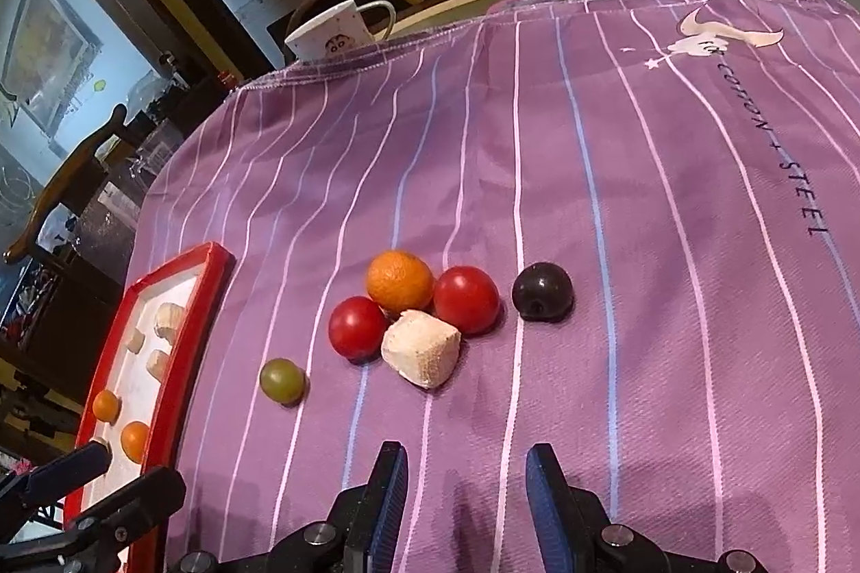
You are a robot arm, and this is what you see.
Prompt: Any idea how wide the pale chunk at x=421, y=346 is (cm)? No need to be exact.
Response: 4 cm

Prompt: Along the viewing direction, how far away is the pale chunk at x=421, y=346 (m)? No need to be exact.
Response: 0.18 m

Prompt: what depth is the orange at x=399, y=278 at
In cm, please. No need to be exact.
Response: 20 cm

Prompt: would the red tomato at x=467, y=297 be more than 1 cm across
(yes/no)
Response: Yes

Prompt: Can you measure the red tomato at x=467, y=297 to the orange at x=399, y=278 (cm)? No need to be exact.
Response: 4 cm

